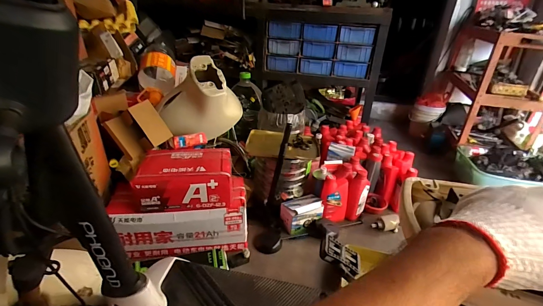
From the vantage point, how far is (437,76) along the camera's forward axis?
2362 mm

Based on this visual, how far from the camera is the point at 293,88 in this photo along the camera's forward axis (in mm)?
1468

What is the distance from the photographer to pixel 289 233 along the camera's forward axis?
1.181m

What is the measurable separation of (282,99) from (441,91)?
1586 mm

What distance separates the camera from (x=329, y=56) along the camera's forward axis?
183.3 centimetres

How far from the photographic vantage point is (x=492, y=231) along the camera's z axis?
0.695 ft

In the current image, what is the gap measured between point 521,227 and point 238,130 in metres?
1.438

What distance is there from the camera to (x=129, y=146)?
1083 mm

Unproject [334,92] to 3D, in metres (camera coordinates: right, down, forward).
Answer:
(0.557, -0.534, 2.519)

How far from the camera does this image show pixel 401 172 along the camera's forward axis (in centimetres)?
136.3

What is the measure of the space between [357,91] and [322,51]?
0.761 meters

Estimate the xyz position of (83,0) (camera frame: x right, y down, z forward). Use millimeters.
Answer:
(-815, -662, 1240)

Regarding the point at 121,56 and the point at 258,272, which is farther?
the point at 121,56

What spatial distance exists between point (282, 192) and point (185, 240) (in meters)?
0.457

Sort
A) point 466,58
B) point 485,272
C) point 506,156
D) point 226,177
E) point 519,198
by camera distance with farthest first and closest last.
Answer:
point 466,58 > point 506,156 > point 226,177 > point 519,198 > point 485,272

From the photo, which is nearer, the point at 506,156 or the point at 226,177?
the point at 226,177

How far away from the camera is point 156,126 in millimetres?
1086

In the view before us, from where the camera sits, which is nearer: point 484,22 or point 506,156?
point 506,156

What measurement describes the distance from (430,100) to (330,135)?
3.692 ft

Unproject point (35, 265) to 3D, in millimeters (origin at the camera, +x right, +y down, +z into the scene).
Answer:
(-375, 178, 453)

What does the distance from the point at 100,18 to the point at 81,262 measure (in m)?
1.301

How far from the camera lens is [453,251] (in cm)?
20.5

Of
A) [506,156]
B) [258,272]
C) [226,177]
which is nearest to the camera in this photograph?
[226,177]
